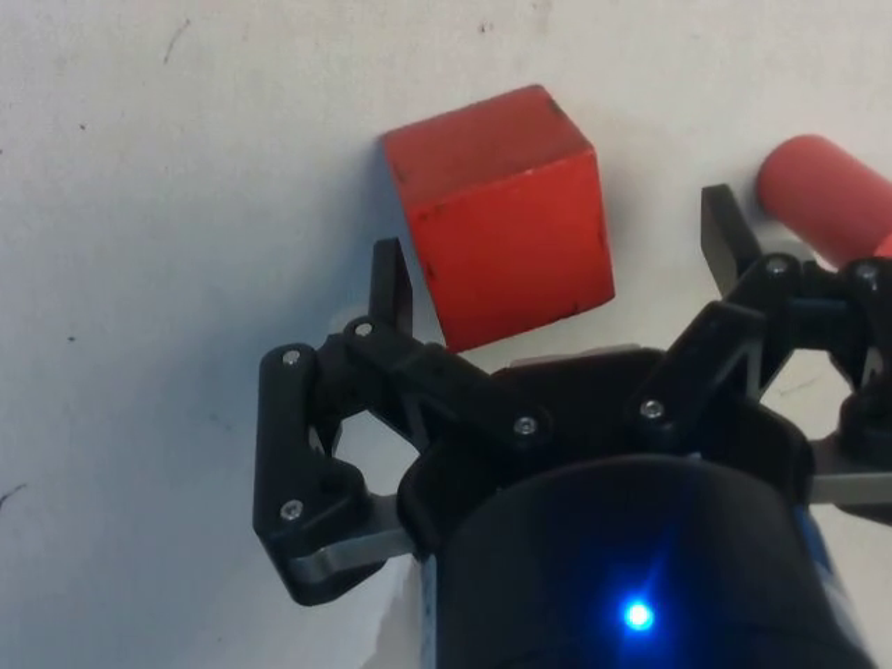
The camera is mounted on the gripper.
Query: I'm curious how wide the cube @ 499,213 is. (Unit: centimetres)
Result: 4.9 centimetres
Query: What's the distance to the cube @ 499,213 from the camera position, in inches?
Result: 8.4 inches
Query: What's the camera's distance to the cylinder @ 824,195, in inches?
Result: 9.9 inches
